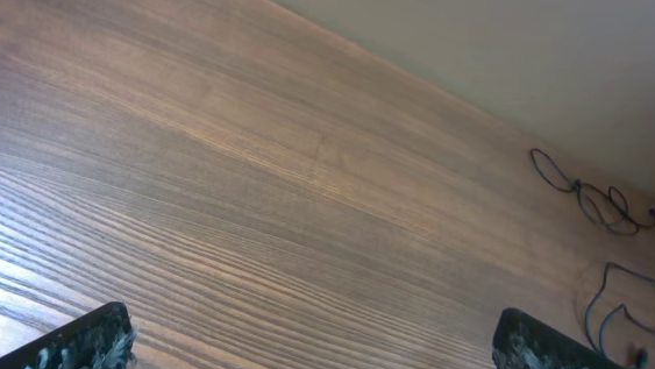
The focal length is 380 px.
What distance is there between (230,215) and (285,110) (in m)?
0.196

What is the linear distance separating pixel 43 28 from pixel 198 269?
34.7cm

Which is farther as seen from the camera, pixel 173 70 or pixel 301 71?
pixel 301 71

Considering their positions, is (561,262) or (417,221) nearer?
(417,221)

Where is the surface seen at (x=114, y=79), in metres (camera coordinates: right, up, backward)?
(-0.250, 0.123, -0.436)

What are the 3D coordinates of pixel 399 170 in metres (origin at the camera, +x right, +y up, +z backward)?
(0.107, 0.021, -0.568)

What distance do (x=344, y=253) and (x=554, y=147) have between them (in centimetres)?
64.5

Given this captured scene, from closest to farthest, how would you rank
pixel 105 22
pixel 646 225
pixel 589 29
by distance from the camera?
pixel 105 22, pixel 589 29, pixel 646 225

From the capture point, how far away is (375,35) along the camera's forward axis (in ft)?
2.373

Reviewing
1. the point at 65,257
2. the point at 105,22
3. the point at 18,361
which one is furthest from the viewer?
the point at 105,22

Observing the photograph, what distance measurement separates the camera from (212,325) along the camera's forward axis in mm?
333

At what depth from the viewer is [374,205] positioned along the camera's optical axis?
504 millimetres

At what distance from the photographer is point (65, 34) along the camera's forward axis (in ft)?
1.448

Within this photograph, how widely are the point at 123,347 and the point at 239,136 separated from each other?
0.397 metres

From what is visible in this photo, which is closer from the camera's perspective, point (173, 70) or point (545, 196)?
point (173, 70)

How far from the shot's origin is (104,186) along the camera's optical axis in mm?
360

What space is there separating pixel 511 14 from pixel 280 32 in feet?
1.313

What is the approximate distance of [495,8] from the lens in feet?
2.167

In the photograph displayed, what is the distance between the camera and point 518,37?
0.693 meters

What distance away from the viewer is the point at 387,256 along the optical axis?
0.465m

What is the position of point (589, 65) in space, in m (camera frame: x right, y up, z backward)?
(0.487, 0.221, -0.713)

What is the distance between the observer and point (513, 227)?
0.610 metres

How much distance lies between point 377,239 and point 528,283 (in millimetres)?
254
